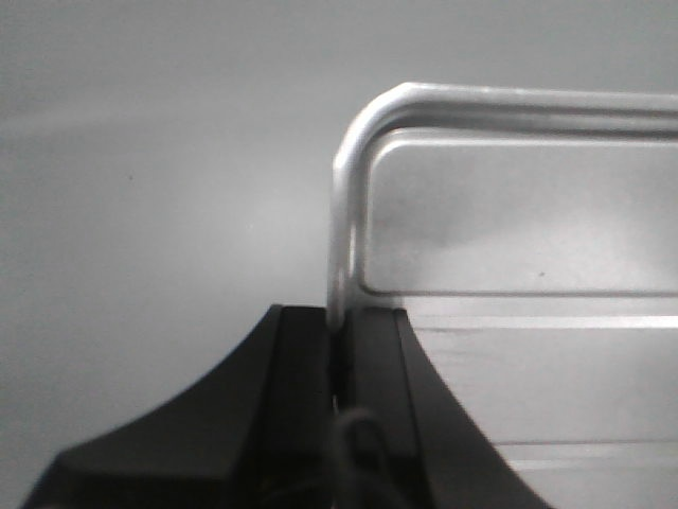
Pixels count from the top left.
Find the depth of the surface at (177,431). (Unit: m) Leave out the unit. 0.067
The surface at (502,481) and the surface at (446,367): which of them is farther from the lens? surface at (446,367)
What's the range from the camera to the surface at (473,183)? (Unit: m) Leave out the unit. 0.129
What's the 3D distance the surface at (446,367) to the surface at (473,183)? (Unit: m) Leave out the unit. 0.052
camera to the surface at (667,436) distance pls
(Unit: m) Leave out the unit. 0.157
